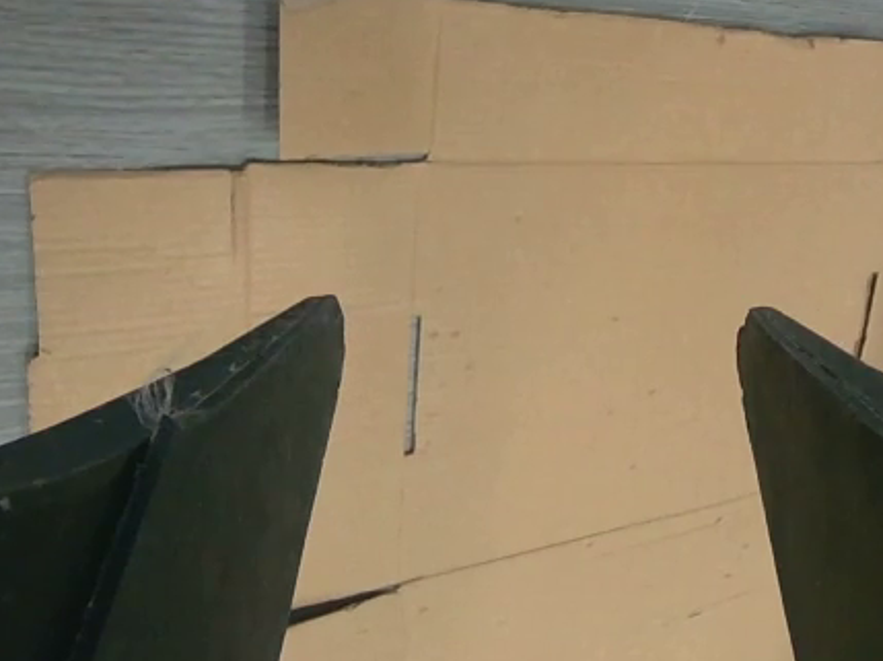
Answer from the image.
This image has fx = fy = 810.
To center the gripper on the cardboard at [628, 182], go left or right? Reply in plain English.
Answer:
With the gripper as reference, the cardboard at [628, 182] sits to the right.
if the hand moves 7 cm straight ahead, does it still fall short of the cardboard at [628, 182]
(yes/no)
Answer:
yes
